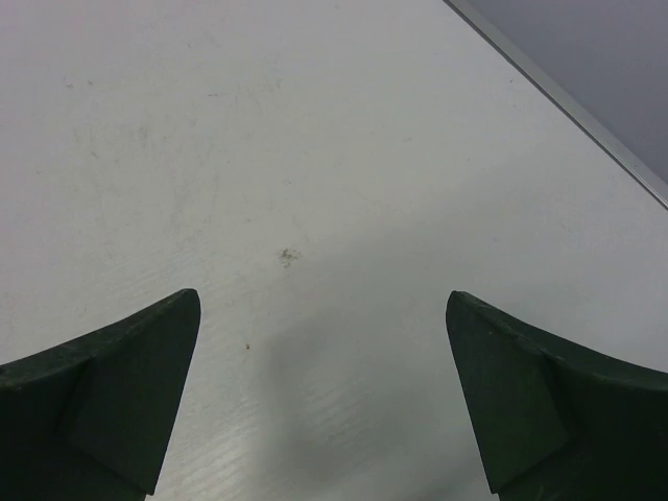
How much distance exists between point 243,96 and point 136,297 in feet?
0.494

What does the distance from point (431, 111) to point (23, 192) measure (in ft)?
0.885

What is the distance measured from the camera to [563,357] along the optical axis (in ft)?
0.278

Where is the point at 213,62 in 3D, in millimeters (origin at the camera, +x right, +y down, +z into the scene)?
(-87, -138, 301)

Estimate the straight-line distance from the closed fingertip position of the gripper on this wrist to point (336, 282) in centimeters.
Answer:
6.3

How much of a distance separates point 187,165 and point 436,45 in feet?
0.610

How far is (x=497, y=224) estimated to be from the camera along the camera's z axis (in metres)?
0.214

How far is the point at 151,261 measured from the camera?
23.1cm

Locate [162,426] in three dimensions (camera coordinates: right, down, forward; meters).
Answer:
(-0.048, 0.050, 0.115)

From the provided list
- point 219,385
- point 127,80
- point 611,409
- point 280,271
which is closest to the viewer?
point 611,409

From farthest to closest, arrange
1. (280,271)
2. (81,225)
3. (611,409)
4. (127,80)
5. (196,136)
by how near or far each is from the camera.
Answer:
(127,80) → (196,136) → (81,225) → (280,271) → (611,409)

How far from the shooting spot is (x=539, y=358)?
3.38 inches

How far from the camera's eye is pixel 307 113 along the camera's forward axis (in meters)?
0.266

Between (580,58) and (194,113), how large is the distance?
0.833 ft

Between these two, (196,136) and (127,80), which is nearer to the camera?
(196,136)

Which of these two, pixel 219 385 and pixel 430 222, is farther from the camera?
pixel 430 222

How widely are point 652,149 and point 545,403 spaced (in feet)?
0.722

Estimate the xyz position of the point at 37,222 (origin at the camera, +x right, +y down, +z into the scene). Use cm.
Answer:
(-18.5, -1.6, 25.5)

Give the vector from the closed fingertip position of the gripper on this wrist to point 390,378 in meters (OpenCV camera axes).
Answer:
(0.030, 0.040, 0.038)

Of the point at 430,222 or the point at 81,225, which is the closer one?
the point at 430,222

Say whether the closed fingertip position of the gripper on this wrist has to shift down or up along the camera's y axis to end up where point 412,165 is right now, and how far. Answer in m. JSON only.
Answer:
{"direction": "up", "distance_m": 0.067}

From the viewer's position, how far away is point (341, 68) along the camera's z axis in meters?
0.281

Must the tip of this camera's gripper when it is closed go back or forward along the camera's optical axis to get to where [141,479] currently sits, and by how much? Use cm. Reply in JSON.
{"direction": "back", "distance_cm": 4.7}

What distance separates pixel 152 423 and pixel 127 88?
273 millimetres

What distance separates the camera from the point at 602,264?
198mm

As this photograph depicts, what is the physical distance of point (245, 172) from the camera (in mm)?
251

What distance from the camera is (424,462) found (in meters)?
0.171
